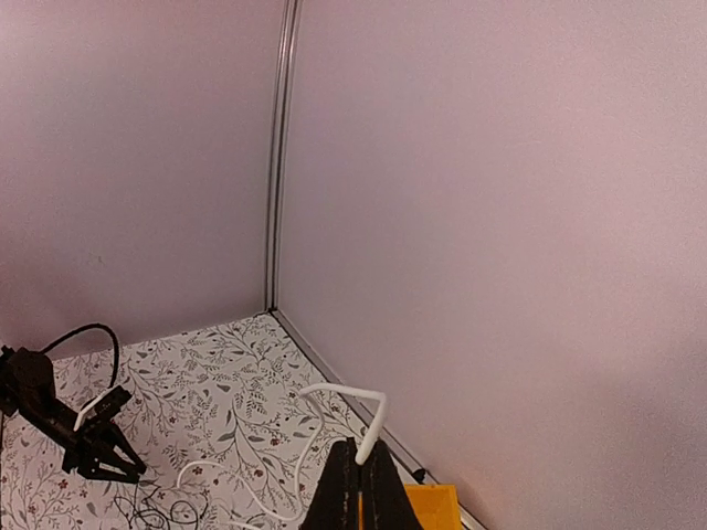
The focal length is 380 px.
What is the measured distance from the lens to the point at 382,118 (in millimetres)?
573

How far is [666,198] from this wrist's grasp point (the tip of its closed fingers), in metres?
0.357

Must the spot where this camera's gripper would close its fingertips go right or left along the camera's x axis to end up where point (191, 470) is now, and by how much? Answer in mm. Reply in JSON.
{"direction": "left", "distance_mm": 276}

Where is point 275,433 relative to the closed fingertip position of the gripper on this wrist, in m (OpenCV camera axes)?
(-0.148, 0.262, 0.544)

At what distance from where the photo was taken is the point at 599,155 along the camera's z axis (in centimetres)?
31.7

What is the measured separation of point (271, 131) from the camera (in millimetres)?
845

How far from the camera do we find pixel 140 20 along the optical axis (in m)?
0.559

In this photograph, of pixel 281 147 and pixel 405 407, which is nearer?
pixel 405 407

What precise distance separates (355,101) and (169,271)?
23.00 inches

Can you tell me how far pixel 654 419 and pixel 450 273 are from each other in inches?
12.98

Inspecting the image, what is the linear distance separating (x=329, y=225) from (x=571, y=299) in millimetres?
490

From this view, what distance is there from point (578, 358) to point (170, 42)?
2.890 feet

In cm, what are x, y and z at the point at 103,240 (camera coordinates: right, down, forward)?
(-56.0, -5.0, 71.0)

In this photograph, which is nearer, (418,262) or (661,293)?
(661,293)

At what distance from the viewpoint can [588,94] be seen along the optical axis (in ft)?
1.018

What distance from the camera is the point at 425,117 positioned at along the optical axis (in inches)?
19.72

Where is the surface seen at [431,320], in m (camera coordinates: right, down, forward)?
(0.115, 0.088, 0.557)

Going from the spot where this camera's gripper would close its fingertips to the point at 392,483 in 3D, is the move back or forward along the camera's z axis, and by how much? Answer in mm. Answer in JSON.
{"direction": "back", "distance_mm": 23}

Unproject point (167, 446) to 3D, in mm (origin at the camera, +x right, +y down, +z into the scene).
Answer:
(-334, 327, 559)

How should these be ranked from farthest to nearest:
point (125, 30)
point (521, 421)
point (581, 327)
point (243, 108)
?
point (243, 108)
point (125, 30)
point (521, 421)
point (581, 327)

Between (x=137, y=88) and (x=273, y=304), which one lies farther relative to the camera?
(x=273, y=304)

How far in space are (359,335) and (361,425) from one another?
0.588ft

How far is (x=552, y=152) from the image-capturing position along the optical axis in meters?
0.361

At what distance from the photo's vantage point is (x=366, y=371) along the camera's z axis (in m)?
0.720

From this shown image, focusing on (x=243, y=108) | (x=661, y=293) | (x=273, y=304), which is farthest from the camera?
(x=273, y=304)

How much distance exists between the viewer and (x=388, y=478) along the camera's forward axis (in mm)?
72

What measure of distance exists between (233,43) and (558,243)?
74.1 cm
